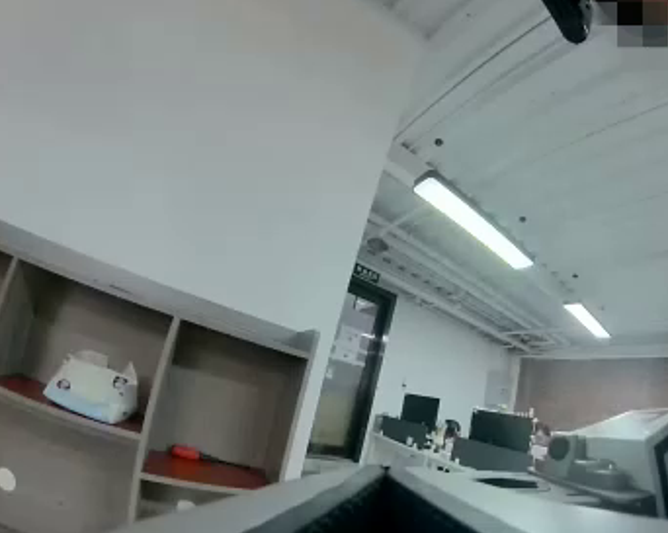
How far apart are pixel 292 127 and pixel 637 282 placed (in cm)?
359.2

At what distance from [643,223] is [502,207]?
1201 millimetres

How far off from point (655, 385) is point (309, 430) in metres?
5.512

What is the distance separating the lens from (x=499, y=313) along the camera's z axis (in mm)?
3979

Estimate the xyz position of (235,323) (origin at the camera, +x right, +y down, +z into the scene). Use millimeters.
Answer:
(-215, 116, 624)

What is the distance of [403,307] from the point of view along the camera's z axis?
13.677 feet

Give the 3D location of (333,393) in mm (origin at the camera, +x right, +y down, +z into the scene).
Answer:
(-46, 1652, 3623)

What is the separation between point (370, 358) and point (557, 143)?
3.336m

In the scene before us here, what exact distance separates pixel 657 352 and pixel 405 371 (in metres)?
4.204

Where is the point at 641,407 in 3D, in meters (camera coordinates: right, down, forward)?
(4.698, 1.943, 2.681)

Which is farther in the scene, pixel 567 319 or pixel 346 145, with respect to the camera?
pixel 567 319

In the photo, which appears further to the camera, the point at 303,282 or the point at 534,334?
the point at 534,334

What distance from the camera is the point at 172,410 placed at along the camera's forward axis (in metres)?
0.527

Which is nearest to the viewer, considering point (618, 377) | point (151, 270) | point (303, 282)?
point (151, 270)

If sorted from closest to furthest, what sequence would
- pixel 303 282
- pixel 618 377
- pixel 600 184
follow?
pixel 303 282 → pixel 600 184 → pixel 618 377

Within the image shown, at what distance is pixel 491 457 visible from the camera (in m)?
1.850

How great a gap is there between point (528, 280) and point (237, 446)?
3477 millimetres

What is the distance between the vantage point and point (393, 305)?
4.091 meters

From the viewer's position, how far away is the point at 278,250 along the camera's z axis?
720 mm

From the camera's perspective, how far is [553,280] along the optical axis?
281.0cm

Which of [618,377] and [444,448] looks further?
[618,377]

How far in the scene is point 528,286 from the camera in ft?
10.157

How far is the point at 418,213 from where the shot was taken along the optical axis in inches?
104.30
